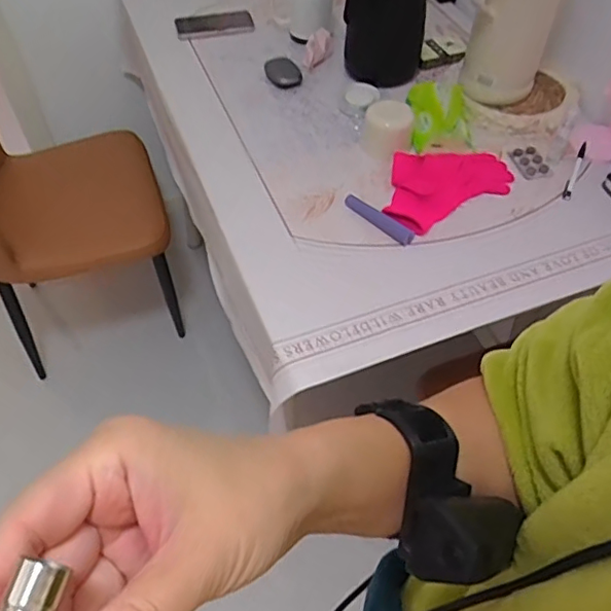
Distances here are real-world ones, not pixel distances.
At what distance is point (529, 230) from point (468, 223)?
3.52 inches

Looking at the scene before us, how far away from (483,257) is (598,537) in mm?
661

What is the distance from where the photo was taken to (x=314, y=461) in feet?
0.75

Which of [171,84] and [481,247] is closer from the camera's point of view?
[481,247]

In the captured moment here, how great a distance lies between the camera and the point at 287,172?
95.8cm

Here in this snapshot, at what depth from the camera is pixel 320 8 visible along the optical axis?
111.6 centimetres

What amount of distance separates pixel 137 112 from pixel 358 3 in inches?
31.69

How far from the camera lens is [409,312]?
774mm

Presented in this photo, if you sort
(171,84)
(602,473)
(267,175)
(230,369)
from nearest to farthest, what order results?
1. (602,473)
2. (267,175)
3. (171,84)
4. (230,369)

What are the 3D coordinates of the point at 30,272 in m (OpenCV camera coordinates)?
(-0.597, -0.072, 1.253)

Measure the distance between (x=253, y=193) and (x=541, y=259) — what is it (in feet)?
1.46

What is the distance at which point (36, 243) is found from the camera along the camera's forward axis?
1.26m

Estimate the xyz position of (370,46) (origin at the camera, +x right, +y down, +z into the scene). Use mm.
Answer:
(124, -491, 1096)

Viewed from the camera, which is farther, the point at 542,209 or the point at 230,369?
the point at 230,369

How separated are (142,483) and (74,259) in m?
1.19

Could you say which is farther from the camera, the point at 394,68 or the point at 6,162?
the point at 6,162

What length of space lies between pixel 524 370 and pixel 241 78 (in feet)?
3.19

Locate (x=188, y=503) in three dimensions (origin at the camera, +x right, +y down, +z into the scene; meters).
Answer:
(-0.039, 0.066, 0.191)

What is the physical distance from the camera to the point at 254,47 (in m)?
1.19

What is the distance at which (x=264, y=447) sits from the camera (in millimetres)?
220

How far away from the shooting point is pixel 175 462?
198 millimetres

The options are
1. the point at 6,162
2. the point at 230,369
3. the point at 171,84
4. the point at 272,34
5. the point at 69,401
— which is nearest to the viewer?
the point at 171,84

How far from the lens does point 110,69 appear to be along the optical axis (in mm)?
1494
